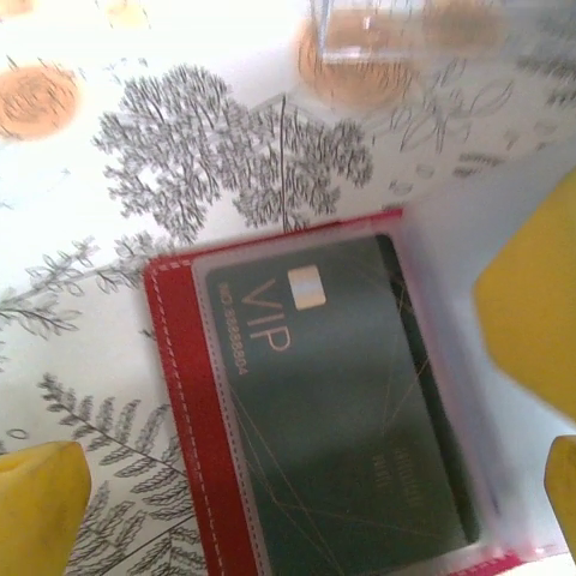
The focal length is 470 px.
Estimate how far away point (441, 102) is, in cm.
15.9
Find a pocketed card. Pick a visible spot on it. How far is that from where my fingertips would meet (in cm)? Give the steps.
Where the fingertips would meet: at (319, 459), depth ≈ 9.4 cm
Pocketed card: at (352, 459), depth ≈ 12.0 cm
Forward = object depth − fingertip depth = 12.0 − 9.4 = 2.6 cm
Right of the fingertips ≈ 0.9 cm
Down from the fingertips ≈ 1.0 cm
Distance = √(forward² + right² + down²) = √(2.6² + 0.9² + 1.0²) = 2.9 cm
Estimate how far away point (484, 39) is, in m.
0.167
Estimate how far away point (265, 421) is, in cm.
12.0
